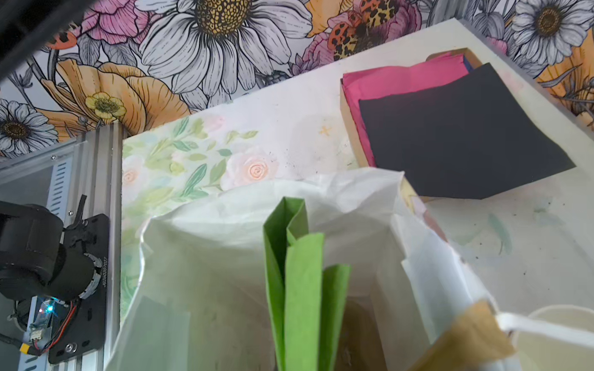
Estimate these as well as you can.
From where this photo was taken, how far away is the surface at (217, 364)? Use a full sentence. Measured from the camera, the surface at (217, 364) is 16.6 centimeters away.
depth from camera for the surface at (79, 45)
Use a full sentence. The depth at the surface at (79, 45) is 48.0 centimeters.
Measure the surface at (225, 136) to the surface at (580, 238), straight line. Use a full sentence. In the real scene, the surface at (225, 136) and the surface at (580, 238) are separated by 52.6 centimeters, point to point.
